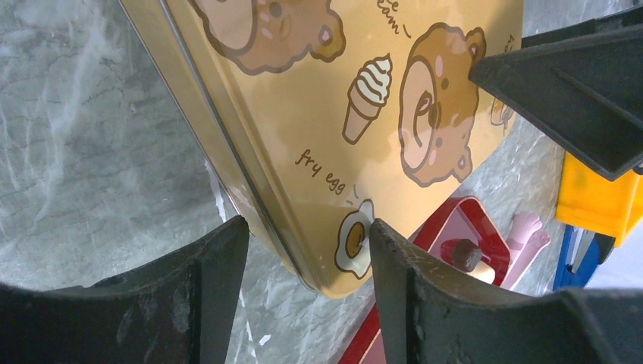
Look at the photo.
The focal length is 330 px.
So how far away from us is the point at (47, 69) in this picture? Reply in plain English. The point at (47, 69) has a depth from the camera of 122mm.
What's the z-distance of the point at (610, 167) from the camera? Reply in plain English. The point at (610, 167) is at a depth of 143mm.
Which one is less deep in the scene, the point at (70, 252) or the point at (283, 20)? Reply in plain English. Between the point at (283, 20) and the point at (70, 252), the nearer to the camera turns out to be the point at (283, 20).
